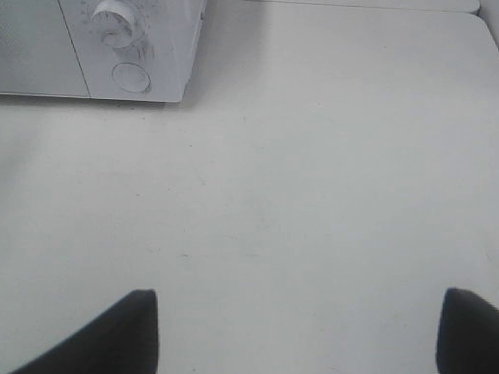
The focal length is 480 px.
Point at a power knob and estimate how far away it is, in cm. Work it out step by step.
Location: (113, 17)
Edges: (99, 31), (134, 13)
Apparent size = sqrt((134 - 99)^2 + (31 - 13)^2) = 39 px
Real size ≈ 3.4 cm
Distance from the camera = focal length * real size / apparent size = 480 * 3.4 / 39 = 41.8 cm
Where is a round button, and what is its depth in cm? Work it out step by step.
Location: (130, 76)
Edges: (113, 78), (149, 78)
Apparent size = 149 - 113 = 36 px
Real size ≈ 3.6 cm
Distance from the camera = focal length * real size / apparent size = 480 * 3.6 / 36 = 48.0 cm
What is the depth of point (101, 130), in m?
0.499
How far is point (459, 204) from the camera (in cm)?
47.0
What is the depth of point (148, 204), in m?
0.443
